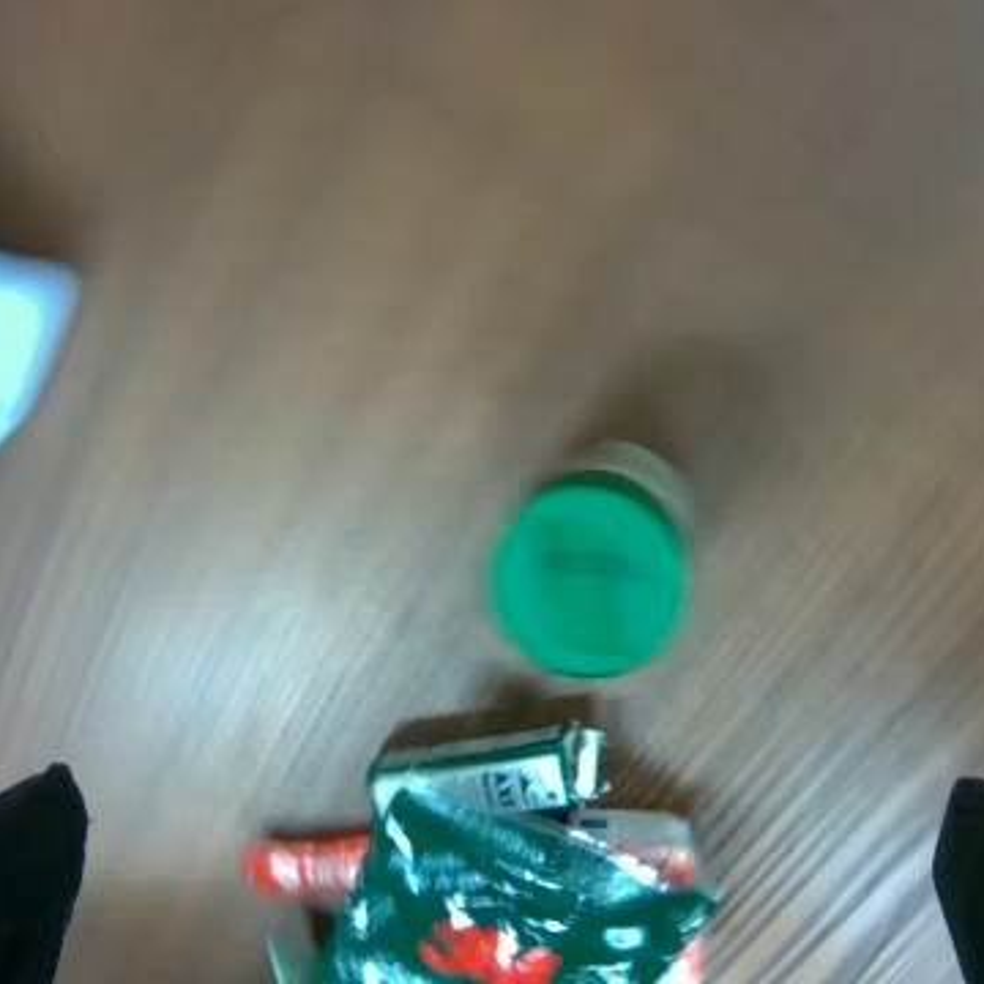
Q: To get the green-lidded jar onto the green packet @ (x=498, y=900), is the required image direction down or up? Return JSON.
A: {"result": "down"}
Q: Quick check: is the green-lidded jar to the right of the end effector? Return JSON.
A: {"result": true}
